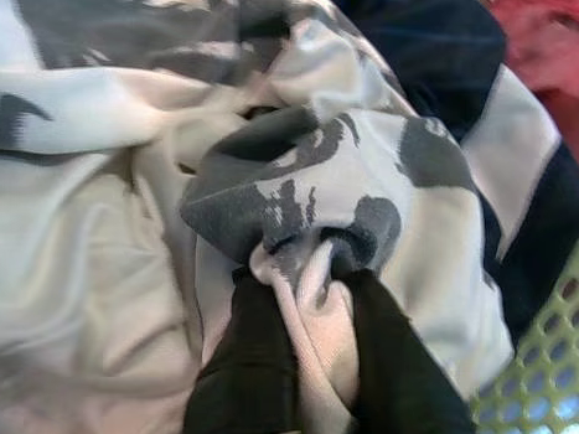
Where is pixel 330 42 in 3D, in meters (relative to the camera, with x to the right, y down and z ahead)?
(0.012, -0.052, 0.153)

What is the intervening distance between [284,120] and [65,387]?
8.1 centimetres

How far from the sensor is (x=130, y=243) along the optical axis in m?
0.124

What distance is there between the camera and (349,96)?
0.463 feet

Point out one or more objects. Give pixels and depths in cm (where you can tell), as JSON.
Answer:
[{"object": "patterned white garment", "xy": [25, 249], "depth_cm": 11.1}, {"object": "basket", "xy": [577, 375]}]

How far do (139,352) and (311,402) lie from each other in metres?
0.057

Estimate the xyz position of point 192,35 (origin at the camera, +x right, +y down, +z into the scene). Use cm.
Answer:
(-3.4, -6.4, 17.7)

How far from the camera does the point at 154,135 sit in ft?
0.477

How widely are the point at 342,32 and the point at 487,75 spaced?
0.248ft

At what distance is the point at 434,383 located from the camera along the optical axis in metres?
0.065

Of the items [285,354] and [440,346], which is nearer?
[285,354]

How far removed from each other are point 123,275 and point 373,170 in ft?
0.206

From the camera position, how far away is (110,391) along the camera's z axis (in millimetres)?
107

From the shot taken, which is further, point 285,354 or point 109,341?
point 109,341

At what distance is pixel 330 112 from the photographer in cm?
13.1

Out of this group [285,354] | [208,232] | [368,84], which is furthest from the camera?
[368,84]

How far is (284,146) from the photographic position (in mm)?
122

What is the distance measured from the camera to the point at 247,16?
0.186 meters
